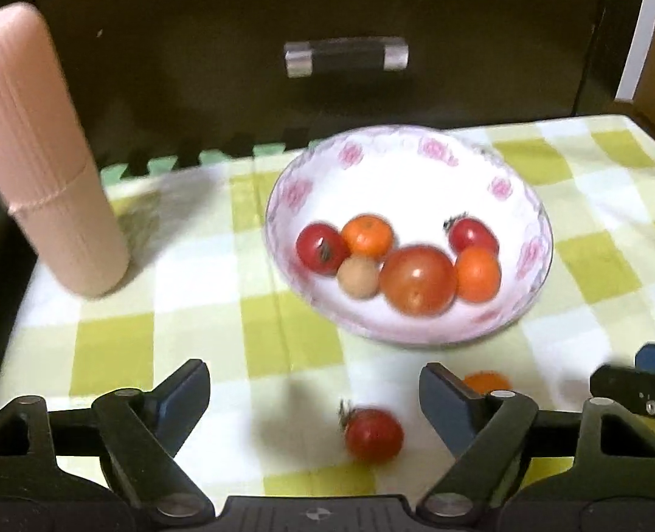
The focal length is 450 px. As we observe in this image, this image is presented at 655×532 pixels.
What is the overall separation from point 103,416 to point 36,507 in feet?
0.12

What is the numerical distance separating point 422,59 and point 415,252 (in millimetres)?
182

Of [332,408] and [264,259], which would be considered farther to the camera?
[264,259]

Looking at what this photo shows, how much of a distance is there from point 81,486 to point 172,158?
35.0 cm

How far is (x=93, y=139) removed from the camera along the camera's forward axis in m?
0.34

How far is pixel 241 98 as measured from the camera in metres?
0.34

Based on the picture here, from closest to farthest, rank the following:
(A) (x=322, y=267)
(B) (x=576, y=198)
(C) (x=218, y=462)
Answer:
1. (C) (x=218, y=462)
2. (A) (x=322, y=267)
3. (B) (x=576, y=198)

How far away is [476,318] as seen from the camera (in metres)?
0.25

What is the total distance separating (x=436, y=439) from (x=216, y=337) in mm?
141

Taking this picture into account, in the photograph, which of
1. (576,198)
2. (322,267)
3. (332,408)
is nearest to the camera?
(332,408)

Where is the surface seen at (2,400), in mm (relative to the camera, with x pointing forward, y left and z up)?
(226, 206, -86)

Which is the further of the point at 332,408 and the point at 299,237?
the point at 299,237

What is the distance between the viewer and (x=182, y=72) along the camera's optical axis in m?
0.32

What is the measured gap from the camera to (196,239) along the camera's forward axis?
314mm

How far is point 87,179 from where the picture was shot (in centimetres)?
22.7

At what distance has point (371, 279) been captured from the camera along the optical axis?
0.847ft

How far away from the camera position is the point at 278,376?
0.25 m

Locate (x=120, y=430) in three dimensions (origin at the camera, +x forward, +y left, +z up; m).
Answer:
(0.082, 0.042, -0.034)

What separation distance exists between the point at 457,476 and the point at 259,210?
28.2cm

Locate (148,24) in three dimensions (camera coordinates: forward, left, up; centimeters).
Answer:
(27.9, 12.9, 17.7)

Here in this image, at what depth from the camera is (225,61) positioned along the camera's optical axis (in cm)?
31.4

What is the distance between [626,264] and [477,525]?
311mm

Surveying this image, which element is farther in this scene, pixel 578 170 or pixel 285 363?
pixel 578 170
